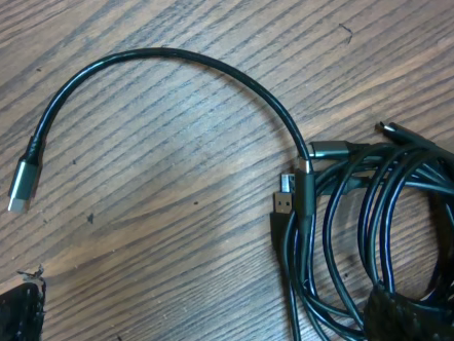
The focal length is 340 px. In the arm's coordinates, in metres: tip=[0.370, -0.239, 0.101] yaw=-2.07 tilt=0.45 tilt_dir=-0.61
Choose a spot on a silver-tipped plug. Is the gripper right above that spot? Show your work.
Silver-tipped plug: at (26, 176)
Going straight down, the gripper lands at: (197, 239)
Gap right in the picture ≈ -0.100 m
Gap up in the picture ≈ 0.037 m
Picture right, in the arm's axes = (cos(yaw), sin(yaw)) = (cos(-2.07), sin(-2.07)) = (-0.479, -0.878)
Picture up, in the arm's axes = (-sin(yaw), cos(yaw)) = (0.878, -0.479)
Move = gap right × picture right + gap up × picture up = -0.100 × (-0.479, -0.878) + 0.037 × (0.878, -0.479) = (0.080, 0.070) m
Goal = tip + move = (0.370, -0.239) + (0.080, 0.070) = (0.450, -0.169) m
Distance to move = √(0.080² + 0.070²) = 0.106 m
Lined up (within 0.02 m)? 0.106 ≥ 0.02, so no
